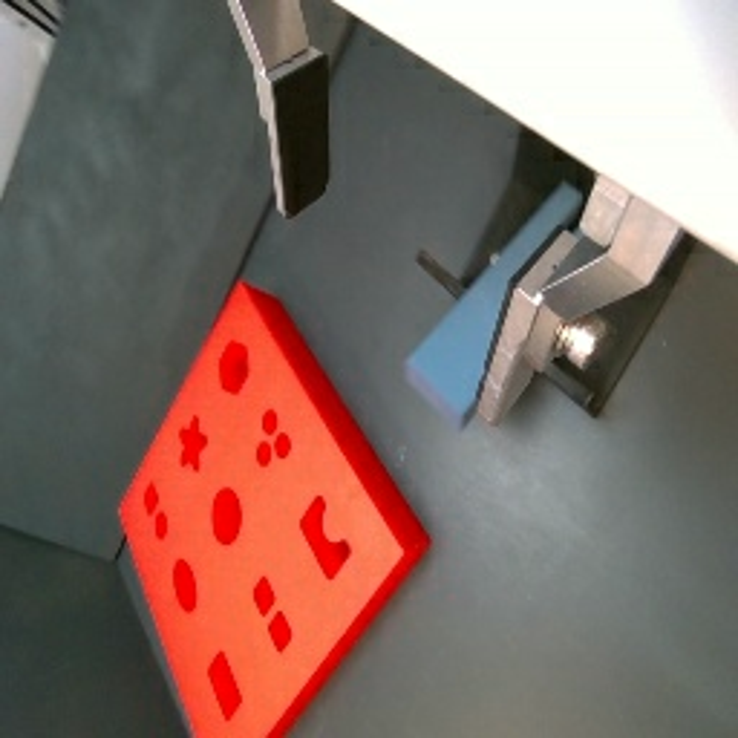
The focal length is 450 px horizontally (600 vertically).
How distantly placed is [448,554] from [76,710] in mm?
371

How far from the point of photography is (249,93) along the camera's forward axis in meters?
0.423

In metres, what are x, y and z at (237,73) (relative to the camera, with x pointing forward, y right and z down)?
(0.417, -0.114, -0.208)

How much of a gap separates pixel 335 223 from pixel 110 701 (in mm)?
412

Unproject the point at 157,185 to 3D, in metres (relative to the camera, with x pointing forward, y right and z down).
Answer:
(0.432, -0.196, -0.134)

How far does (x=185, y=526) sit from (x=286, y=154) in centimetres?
32.6

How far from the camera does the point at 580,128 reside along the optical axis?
0.068 meters

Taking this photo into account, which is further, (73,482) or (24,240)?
(73,482)

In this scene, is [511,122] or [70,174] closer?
[511,122]

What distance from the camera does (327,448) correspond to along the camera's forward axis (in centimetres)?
33.8

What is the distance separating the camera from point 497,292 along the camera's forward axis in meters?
0.263

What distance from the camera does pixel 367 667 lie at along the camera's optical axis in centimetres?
35.8

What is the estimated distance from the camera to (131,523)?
1.471 feet

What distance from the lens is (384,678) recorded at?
0.349 metres

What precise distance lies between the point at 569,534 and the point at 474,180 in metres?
0.207

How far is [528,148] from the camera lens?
0.309m

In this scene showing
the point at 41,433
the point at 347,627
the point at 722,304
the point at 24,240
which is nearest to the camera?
the point at 722,304

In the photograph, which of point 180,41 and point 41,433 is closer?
point 180,41

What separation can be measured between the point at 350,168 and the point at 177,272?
0.193 metres

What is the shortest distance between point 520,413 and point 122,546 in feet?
1.540

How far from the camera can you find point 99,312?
454 mm

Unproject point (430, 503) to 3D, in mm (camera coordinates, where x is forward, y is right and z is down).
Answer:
(345, 54, 75)

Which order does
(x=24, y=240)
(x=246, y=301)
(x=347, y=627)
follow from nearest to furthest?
(x=347, y=627) → (x=246, y=301) → (x=24, y=240)
